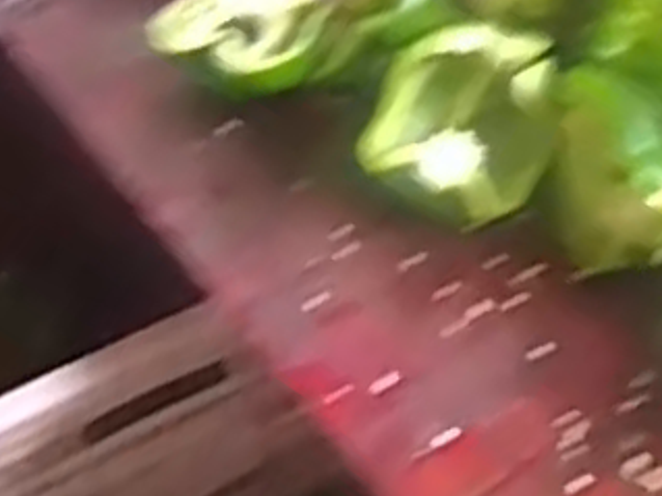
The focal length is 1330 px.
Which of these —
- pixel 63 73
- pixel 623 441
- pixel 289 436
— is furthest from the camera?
pixel 289 436

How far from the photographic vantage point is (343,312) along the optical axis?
625mm

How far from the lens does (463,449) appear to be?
586mm

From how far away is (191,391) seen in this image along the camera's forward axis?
770 millimetres

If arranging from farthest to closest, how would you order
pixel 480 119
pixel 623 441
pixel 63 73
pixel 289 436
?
pixel 289 436 > pixel 63 73 > pixel 480 119 > pixel 623 441

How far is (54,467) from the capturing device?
0.764m

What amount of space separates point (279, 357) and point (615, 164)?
17.8 cm

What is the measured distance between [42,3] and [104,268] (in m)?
0.427

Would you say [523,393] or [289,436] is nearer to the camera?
[523,393]

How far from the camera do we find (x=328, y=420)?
0.595 metres

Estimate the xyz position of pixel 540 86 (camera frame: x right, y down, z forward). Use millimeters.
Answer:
(101, -78, 639)

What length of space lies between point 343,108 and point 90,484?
0.283m

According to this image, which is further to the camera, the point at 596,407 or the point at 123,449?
the point at 123,449

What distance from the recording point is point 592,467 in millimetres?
578

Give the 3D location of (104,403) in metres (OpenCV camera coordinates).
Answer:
(-0.123, 0.084, 0.724)

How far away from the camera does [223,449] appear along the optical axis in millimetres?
832

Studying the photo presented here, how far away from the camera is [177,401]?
76.8 centimetres

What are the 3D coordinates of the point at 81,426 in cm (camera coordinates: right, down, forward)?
(-13.7, 9.8, 73.7)

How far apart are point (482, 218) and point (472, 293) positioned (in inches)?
1.41

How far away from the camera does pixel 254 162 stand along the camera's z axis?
0.676 metres

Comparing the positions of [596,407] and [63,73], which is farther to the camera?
[63,73]

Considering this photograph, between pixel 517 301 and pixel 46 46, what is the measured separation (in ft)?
1.015

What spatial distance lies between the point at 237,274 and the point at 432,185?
0.104 m
